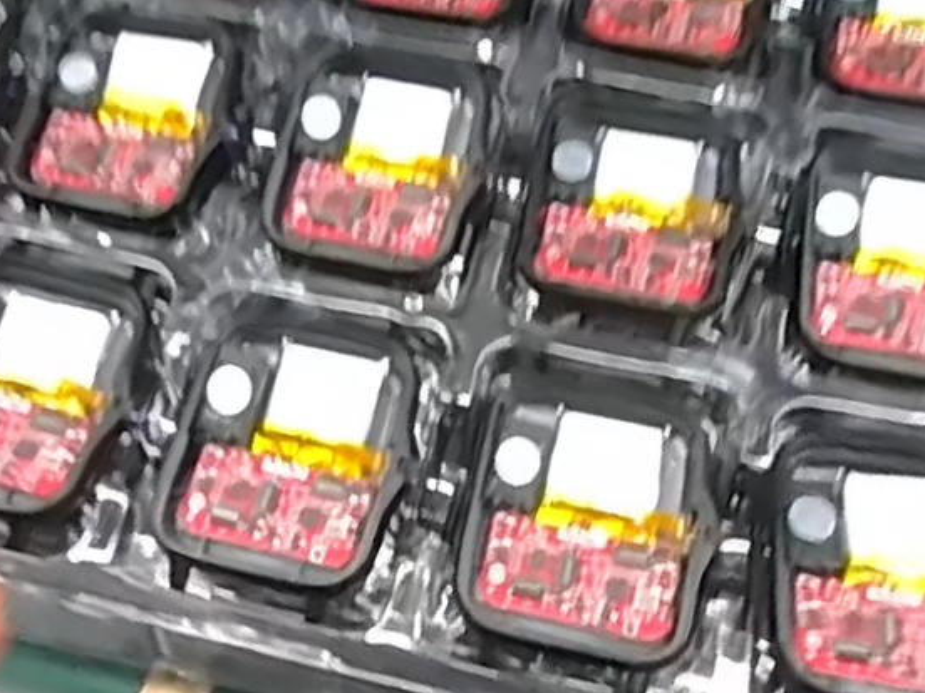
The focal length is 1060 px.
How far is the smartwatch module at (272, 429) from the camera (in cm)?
17.5
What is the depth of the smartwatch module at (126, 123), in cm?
20.5
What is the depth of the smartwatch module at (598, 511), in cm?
17.0
